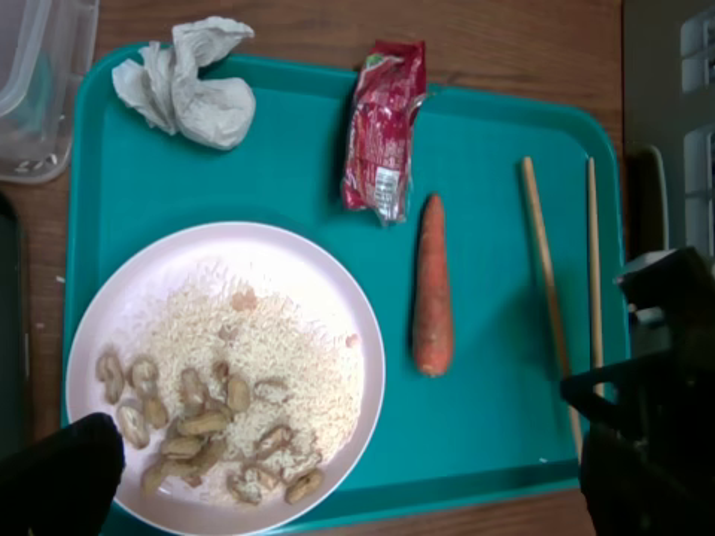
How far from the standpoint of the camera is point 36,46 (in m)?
0.197

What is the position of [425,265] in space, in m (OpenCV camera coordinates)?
(0.048, -0.002, 0.346)

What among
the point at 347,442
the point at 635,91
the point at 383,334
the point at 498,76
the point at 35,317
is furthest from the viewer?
the point at 635,91

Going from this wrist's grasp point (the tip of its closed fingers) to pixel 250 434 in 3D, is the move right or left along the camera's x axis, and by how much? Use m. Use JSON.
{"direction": "left", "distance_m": 0.064}

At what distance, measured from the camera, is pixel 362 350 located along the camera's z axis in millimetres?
325

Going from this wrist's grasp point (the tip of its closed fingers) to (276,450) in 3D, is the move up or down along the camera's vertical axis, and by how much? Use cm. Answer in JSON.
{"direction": "down", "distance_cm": 8.0}

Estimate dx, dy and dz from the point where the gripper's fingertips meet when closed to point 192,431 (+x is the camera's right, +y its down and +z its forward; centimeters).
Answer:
(-9.3, 6.0, 18.2)

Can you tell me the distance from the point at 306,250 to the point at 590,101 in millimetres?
306

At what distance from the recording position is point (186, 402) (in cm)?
28.4

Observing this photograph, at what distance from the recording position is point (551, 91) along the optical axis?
0.421 metres

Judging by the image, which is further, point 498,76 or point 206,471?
point 498,76

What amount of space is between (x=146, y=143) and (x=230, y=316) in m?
0.121

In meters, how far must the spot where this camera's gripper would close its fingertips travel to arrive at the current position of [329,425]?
0.233

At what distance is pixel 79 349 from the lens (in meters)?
0.265

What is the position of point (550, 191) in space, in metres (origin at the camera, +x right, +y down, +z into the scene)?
(0.162, -0.064, 0.407)

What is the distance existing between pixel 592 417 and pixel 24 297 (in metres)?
0.364

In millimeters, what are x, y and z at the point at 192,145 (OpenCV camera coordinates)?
(-107, -80, 312)

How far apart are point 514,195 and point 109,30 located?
31.3cm

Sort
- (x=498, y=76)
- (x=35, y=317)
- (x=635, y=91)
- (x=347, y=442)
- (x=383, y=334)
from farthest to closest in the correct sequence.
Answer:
1. (x=635, y=91)
2. (x=498, y=76)
3. (x=383, y=334)
4. (x=347, y=442)
5. (x=35, y=317)

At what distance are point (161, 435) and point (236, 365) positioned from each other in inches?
2.28

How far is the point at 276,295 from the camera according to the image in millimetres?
314

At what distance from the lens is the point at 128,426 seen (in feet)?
0.909

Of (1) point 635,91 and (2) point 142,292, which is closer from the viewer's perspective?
(2) point 142,292

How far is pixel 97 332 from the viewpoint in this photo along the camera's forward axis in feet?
0.897

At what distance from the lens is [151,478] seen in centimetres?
27.7

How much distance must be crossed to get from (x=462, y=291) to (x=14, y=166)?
0.301m

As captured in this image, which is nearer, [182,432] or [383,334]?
[182,432]
